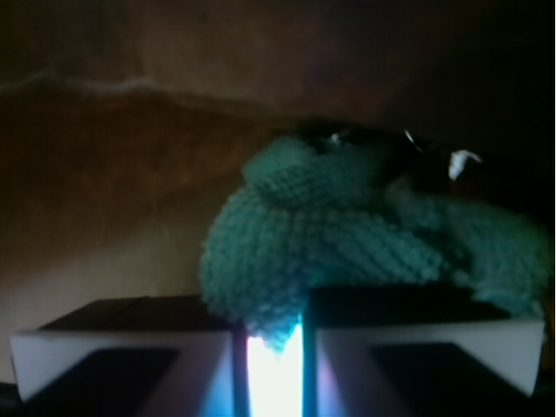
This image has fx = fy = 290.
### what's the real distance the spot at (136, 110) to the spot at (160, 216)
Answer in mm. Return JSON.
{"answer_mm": 31}

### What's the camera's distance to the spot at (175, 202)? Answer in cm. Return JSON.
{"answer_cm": 8.9}

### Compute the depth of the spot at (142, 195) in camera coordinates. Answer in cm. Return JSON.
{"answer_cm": 8.5}

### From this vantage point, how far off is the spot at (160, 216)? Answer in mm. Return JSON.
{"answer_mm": 88}

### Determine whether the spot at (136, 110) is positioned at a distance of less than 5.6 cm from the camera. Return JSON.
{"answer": false}

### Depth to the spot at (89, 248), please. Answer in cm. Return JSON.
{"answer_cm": 8.1}

